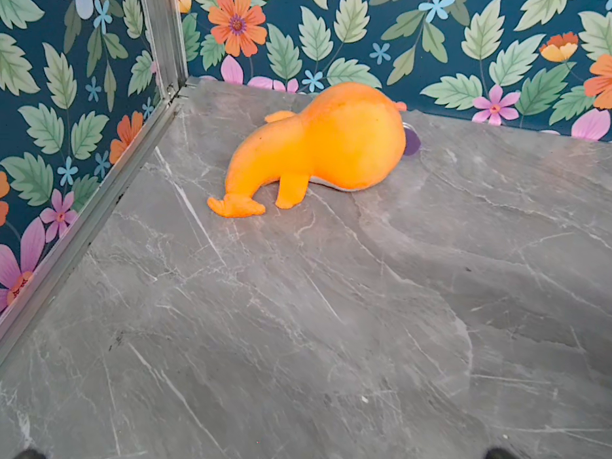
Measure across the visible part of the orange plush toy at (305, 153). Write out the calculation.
True size ~ 19.6 cm
Edges: (225, 185), (400, 117)
Size in the image = sqrt((400 - 225)**2 + (185 - 117)**2) = 188 px
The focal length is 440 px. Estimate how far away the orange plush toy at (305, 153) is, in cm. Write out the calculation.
Depth = focal length * true size / size in the image = 440 * 19.6 / 188 = 45.9 cm
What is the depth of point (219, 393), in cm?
35.6
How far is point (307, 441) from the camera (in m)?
0.332
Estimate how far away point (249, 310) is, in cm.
40.6
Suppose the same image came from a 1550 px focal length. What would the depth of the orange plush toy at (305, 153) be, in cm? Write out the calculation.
Depth = focal length * true size / size in the image = 1550 * 19.6 / 188 = 161.6 cm
